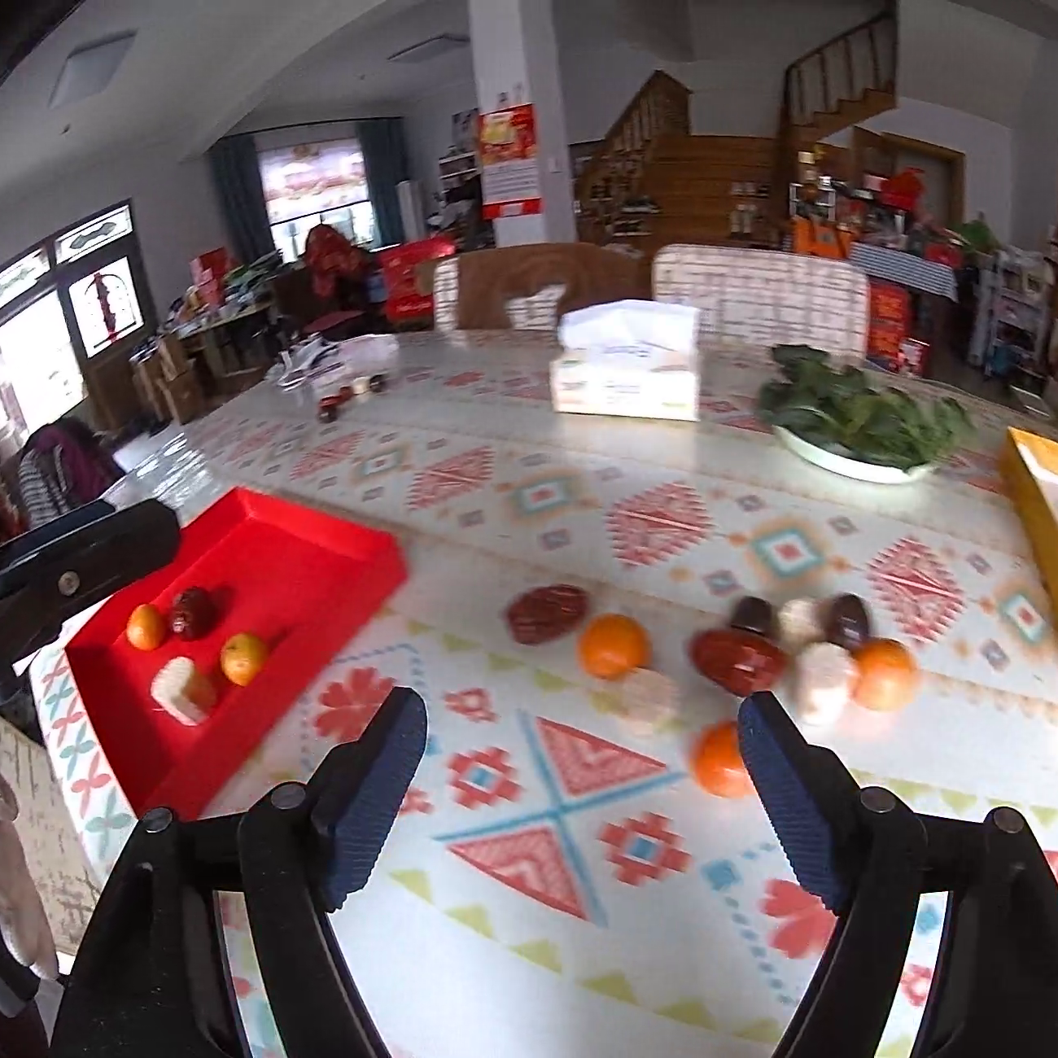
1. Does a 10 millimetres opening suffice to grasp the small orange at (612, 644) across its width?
nope
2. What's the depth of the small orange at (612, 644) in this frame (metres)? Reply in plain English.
The small orange at (612, 644) sits 0.232 metres from the camera.
